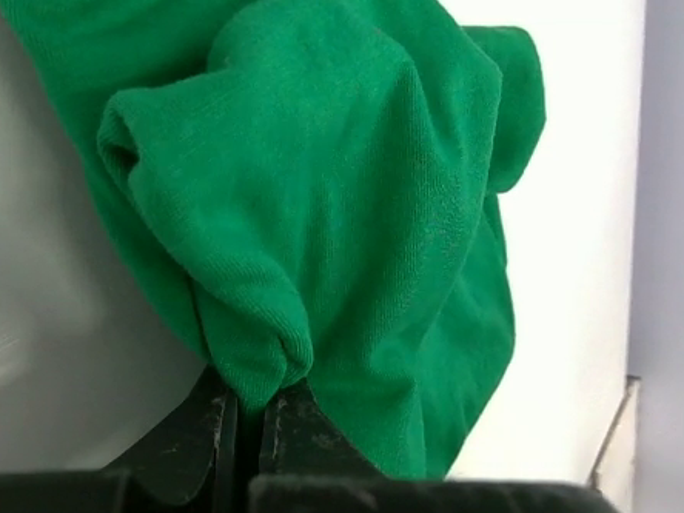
Operator: Give me the range from the camera to point <144, 424>. (Unit: mm) Number only.
Robot: 146
Operator: Estimate the distance that separates point <231, 458> and point <626, 407>. (Unit: mm) Number only.
Robot: 771
Operator: Tell me the distance from the camera to point <114, 54>. (Unit: mm) Number only.
Robot: 113
Operator: From the viewpoint of this shot, is point <213, 164> under 200 millimetres away? Yes or no?
Robot: yes
Operator: What's the camera depth reading for point <626, 407>? (Unit: mm) Number only.
Robot: 750
Operator: So how far away from us is point <231, 458> in this picture? (Unit: mm) Number only.
Robot: 86
Operator: Of point <546, 341> and point <327, 197>, which lies nearer to the camera?
Robot: point <327, 197>
